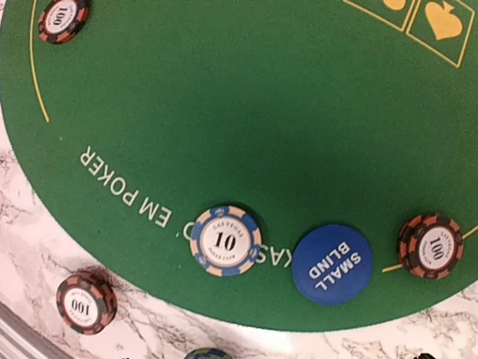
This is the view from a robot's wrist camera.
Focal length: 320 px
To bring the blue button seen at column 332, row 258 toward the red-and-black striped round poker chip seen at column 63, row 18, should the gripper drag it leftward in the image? Yes.
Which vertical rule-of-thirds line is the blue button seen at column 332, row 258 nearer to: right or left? Right.
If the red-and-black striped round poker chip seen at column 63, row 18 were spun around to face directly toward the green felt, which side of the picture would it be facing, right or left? Right.
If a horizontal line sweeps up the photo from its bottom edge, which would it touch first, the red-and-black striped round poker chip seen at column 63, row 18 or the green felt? The green felt.
